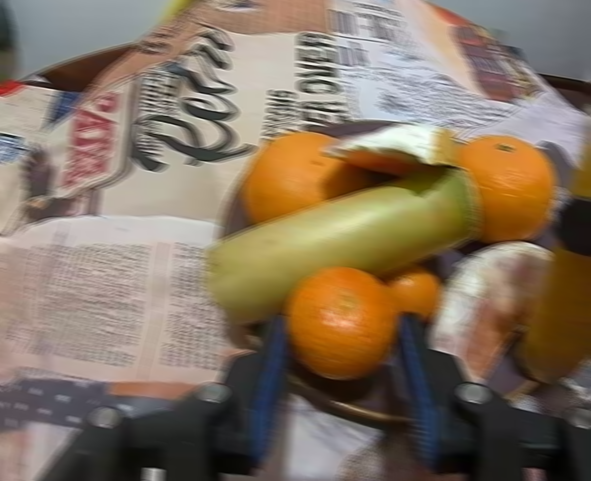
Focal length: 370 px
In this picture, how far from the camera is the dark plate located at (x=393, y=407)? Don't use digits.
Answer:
Five inches.
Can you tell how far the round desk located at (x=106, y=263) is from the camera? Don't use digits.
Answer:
Seven inches.
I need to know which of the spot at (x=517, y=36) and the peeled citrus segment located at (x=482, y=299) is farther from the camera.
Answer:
The spot at (x=517, y=36).
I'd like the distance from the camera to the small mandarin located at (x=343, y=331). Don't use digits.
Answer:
Four inches.
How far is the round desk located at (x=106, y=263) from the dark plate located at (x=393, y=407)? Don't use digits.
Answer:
Six inches.
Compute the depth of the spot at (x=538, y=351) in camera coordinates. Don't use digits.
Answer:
Five inches.
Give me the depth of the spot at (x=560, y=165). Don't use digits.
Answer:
Nine inches.
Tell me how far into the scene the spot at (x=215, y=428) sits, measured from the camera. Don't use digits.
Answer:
Three inches.
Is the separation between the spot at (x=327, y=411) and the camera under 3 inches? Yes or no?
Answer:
No.
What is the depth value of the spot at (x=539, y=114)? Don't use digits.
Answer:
Twelve inches.
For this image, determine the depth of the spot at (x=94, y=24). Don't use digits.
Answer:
Forty-two inches.
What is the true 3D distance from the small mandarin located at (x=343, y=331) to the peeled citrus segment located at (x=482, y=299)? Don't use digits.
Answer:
Three inches.
